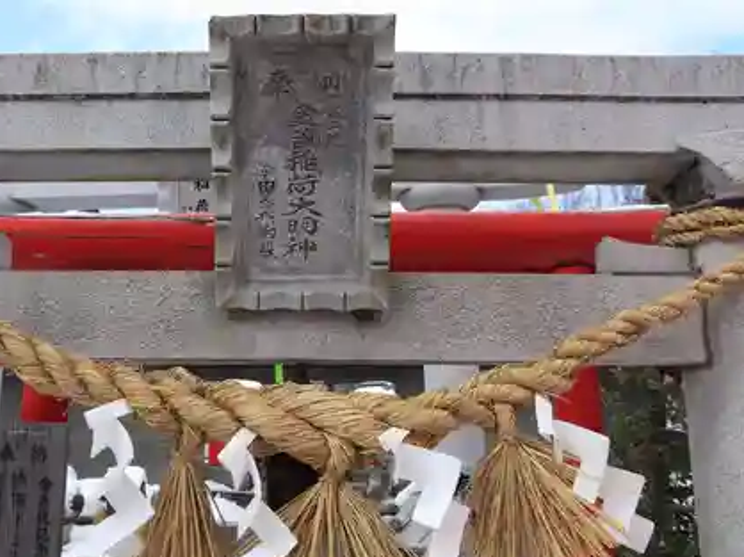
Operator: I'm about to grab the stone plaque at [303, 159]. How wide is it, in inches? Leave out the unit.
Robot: 15.3
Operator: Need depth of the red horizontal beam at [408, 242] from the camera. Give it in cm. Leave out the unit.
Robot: 327.1
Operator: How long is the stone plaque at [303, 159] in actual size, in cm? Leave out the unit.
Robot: 65.2
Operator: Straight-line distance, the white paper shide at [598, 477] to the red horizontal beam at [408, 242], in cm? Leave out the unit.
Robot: 106.1
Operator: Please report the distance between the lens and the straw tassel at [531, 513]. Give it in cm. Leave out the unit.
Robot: 236.8
